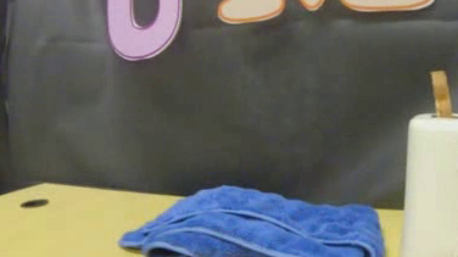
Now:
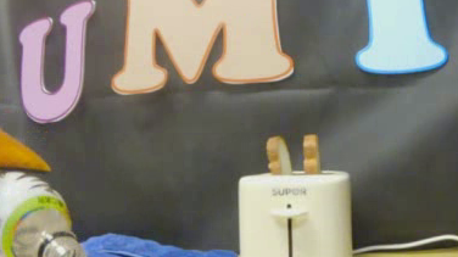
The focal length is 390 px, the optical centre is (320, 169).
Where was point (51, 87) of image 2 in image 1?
[144, 21]
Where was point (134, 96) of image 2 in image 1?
[245, 26]
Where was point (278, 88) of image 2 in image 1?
[418, 18]
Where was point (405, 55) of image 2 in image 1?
out of view
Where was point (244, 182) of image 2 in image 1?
[417, 125]
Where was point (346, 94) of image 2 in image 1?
out of view
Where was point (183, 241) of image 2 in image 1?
[306, 192]
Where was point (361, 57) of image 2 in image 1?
out of view
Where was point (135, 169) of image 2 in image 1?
[248, 111]
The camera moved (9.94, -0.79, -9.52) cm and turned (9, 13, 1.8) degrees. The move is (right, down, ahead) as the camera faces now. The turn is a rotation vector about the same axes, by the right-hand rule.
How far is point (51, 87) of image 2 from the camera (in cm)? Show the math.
In image 1: (144, 21)
Lens distortion: too large to triangulate
Estimated depth ≈ 79.4 cm
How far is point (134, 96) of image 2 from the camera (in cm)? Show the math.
In image 1: (245, 26)
Lens distortion: too large to triangulate
Estimated depth ≈ 76.9 cm
